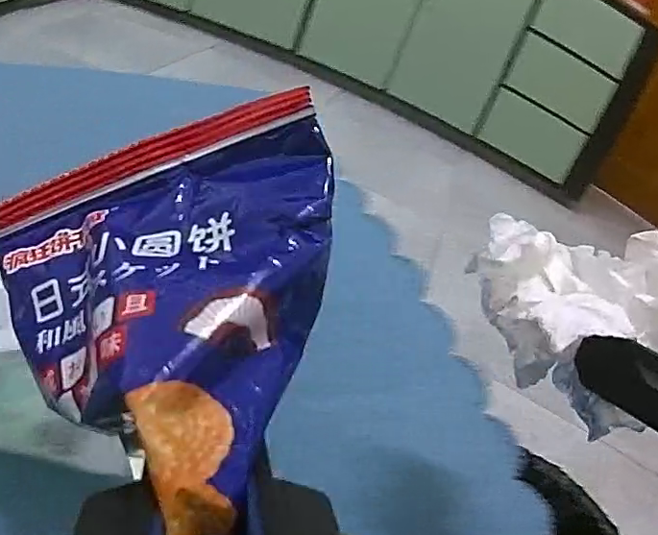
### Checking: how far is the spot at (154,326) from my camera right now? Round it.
0.10m

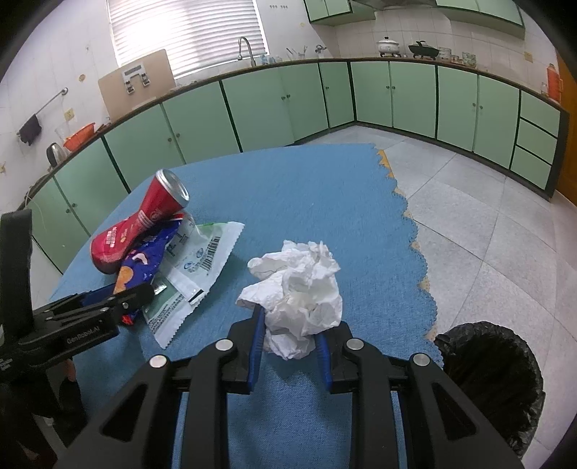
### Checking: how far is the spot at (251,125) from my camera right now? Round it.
1.49m

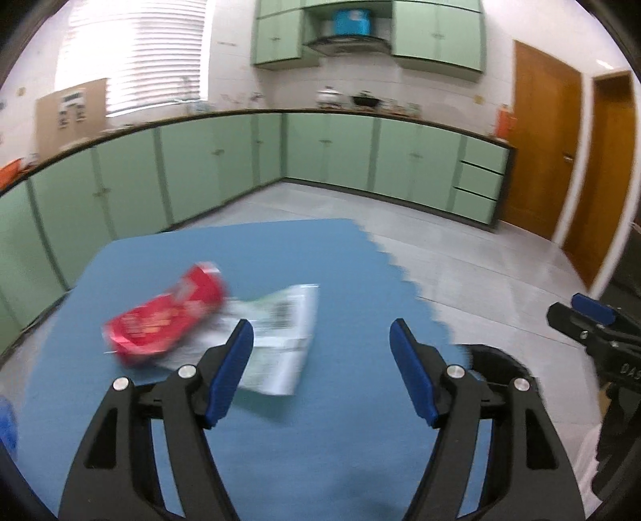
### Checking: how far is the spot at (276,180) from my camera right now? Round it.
2.40m

